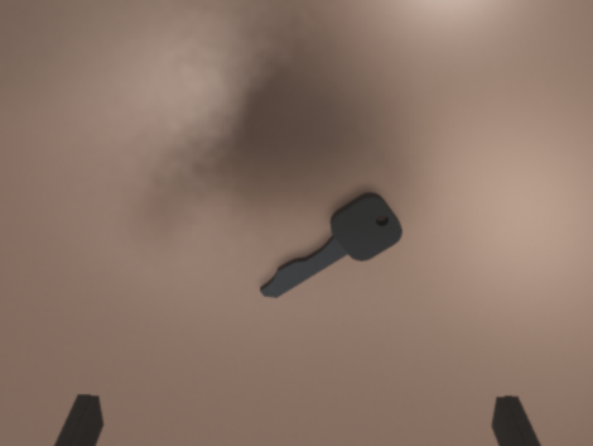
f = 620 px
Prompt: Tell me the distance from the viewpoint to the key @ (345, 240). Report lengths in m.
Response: 0.196 metres from the camera.

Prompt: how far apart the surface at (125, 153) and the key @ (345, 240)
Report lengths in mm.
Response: 72 millimetres or so.

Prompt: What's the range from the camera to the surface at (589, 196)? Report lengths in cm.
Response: Approximately 19.4 centimetres.

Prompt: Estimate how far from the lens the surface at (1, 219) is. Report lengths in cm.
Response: 19.7 centimetres from the camera.

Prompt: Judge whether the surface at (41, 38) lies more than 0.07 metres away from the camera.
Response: yep

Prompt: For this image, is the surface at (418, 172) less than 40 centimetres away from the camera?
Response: yep

